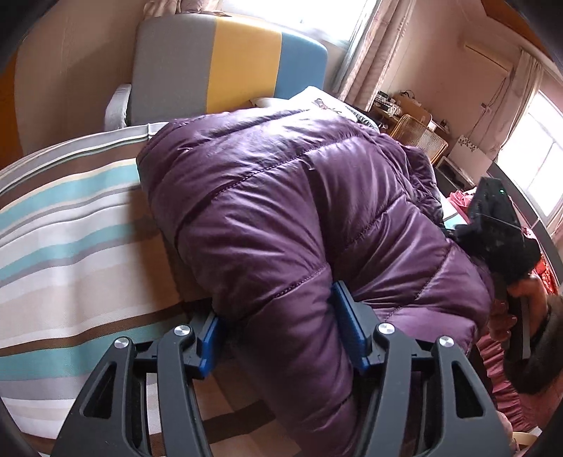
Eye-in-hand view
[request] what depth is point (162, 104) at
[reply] Approximately 733 millimetres.
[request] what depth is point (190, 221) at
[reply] Approximately 101 millimetres.
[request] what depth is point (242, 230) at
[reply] Approximately 97 millimetres.
